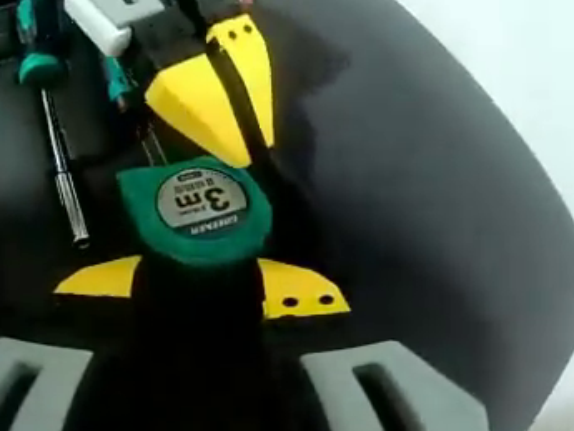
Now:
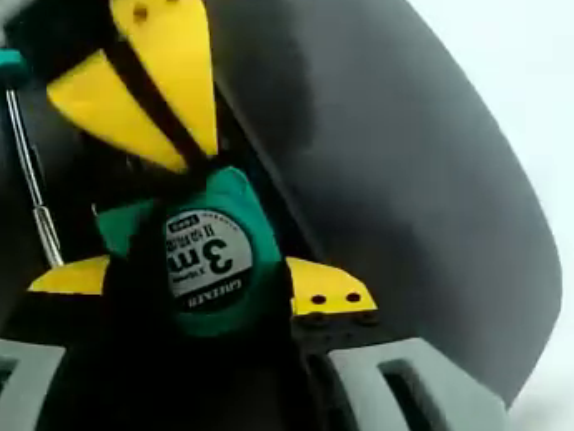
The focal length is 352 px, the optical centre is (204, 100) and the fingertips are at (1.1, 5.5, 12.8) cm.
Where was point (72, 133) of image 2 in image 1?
[96, 120]
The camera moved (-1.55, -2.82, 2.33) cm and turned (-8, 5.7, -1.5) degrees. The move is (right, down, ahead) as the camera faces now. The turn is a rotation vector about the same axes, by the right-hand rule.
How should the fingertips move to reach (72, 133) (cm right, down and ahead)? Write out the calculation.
Same point in image 1: (96, 120)
Lens distortion: small
Corrected for the turn = (96, 120) rotated by (8, -5.7, 1.5) degrees = (56, 67)
Parallax in y = 67 - 133 = -66 px
Pixels from centre = 67 - 100 = -33 px
Depth = (focal length · move down - pixels from centre · move ahead) / parallax = (352 · (-2.82) - (-33) · 2.33) / (-66) = (-992.64 - (-76.89)) / (-66) = -915.75 / (-66) = 13.9 cm
Right of the camera ≈ -5.5 cm
Down from the camera ≈ 1.4 cm
From the fingertips = (right, down, depth) - fingertips = (-5.5, 1.4, 13.9) - (1.1, 5.5, 12.8) = (-6.6, -4.1, 1.1) cm
Between the fingers? no
